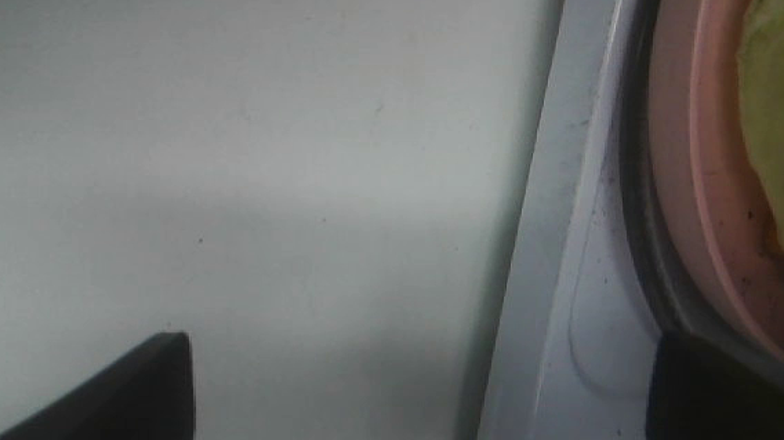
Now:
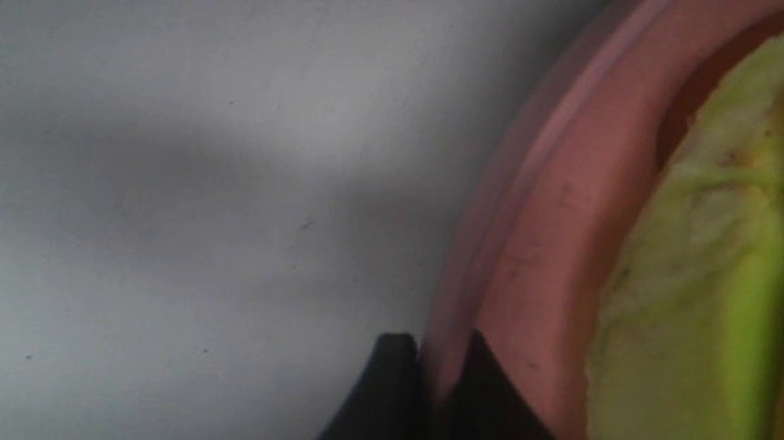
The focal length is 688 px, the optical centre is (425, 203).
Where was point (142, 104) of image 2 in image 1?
[250, 25]
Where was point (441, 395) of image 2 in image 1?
on the gripper
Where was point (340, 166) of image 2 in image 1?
[401, 52]
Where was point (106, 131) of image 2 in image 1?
[229, 51]
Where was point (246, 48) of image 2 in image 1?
out of view
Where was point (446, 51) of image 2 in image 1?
out of view
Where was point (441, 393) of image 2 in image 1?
on the gripper
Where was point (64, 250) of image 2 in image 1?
[217, 148]
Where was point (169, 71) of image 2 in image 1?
out of view
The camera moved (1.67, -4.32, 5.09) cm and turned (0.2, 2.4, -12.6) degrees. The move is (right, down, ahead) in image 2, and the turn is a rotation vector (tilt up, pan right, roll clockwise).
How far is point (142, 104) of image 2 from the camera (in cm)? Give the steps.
In image 1: (250, 25)
Lens distortion: small
With the camera's turn undone = (250, 25) rotated by (-0.2, -2.4, 12.6) degrees = (263, -12)
Shift in x = 263 - 142 = 121 px
Pixels from centre = 263 - 425 = -162 px
Depth = (focal length × move right - pixels from centre × move ahead) / shift = (688 × 1.67 - (-162) × 5.09) / 121 = (1148.96 - (-824.58)) / 121 = 1973.54 / 121 = 16.3 cm
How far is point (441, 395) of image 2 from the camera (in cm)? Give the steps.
In image 1: it moves with the camera, so can't triangulate
Depth by eye ≈ 10.0 cm
